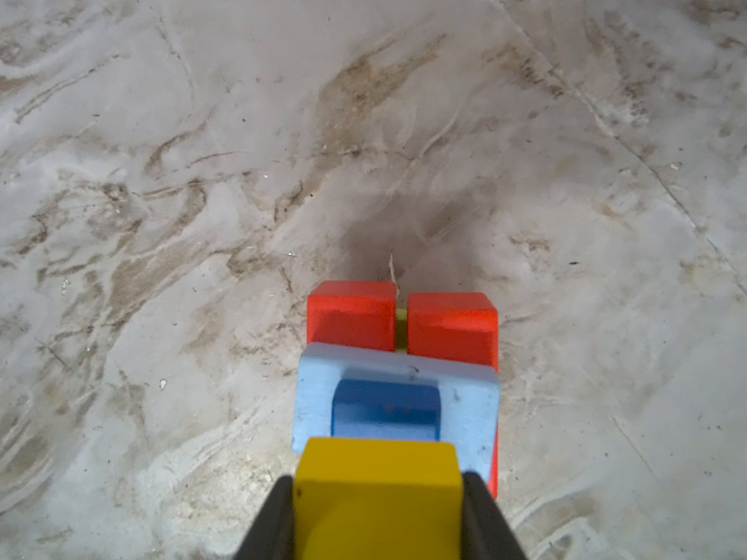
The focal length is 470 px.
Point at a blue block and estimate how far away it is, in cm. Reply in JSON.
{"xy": [376, 410], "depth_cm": 12.9}
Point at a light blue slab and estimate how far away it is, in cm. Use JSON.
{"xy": [470, 383], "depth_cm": 13.8}
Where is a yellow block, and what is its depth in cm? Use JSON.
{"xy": [376, 491], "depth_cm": 8.7}
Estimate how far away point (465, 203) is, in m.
0.20
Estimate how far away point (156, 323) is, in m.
0.21
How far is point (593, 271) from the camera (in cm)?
19.4
